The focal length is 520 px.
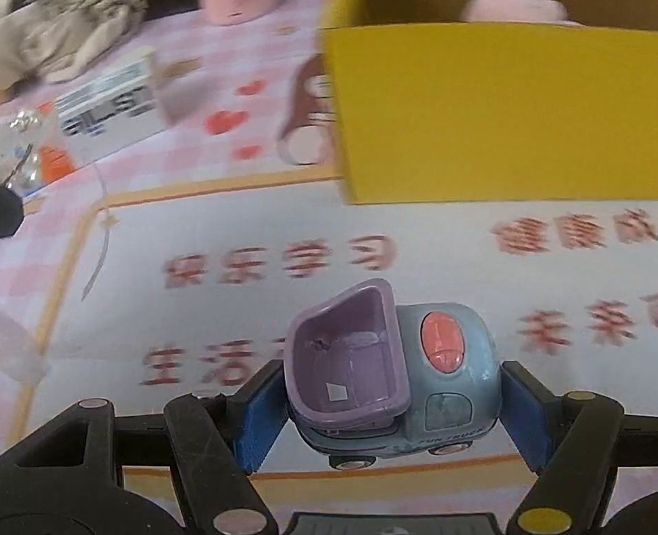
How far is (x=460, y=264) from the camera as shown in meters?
0.276

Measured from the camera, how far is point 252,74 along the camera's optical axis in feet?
1.453

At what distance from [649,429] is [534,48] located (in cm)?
19.8

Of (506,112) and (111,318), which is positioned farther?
(111,318)

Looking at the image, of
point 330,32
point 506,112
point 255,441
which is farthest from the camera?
point 506,112

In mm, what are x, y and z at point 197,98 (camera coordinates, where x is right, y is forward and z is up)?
(-118, 431, 146)

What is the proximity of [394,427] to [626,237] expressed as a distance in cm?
22.7

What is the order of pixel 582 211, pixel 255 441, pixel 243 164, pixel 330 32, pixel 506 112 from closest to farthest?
pixel 255 441 → pixel 330 32 → pixel 506 112 → pixel 582 211 → pixel 243 164

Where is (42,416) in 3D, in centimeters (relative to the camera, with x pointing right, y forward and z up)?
(-16.6, 25.7, -8.5)

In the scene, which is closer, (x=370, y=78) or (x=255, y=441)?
(x=255, y=441)

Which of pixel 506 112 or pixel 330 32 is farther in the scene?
pixel 506 112

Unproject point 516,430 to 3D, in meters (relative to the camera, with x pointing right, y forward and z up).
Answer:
(0.042, 0.108, -0.037)

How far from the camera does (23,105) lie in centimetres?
50.9

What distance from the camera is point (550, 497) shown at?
59 mm

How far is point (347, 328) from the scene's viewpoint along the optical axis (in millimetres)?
126

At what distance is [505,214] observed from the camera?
294 mm

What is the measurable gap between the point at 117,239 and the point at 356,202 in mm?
164

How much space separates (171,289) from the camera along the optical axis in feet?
0.981

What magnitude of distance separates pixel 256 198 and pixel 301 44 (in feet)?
0.697

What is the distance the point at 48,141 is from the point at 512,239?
367 millimetres

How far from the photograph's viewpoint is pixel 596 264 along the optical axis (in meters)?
0.261

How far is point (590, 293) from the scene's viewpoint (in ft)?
0.821
